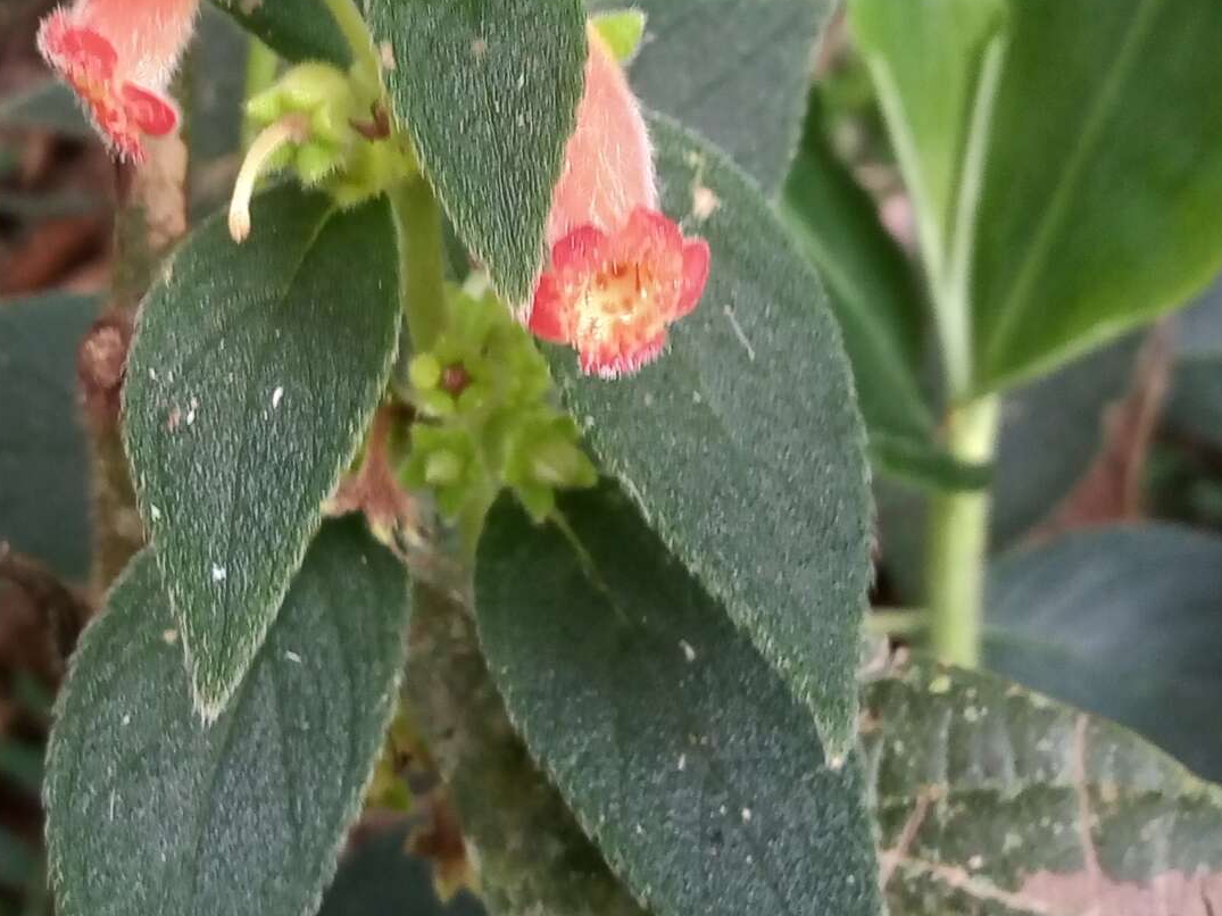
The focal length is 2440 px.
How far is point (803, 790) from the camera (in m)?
0.198
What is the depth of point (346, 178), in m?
0.206
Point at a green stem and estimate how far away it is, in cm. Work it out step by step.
Location: (962, 538)
Endpoints: (953, 661), (975, 398)
Apparent size = √((975 − 953)² + (661 − 398)²) = 264 px
Actual size ≈ 3.1 cm
Depth = focal length × actual size ÷ apparent size = 2440 × 3.1 ÷ 264 = 28.7 cm
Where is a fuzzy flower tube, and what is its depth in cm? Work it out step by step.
Location: (615, 238)
Endpoints: (596, 27), (620, 377)
Apparent size = √((620 − 596)² + (377 − 27)²) = 351 px
Actual size ≈ 2.8 cm
Depth = focal length × actual size ÷ apparent size = 2440 × 2.8 ÷ 351 = 19.5 cm
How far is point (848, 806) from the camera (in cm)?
19.7
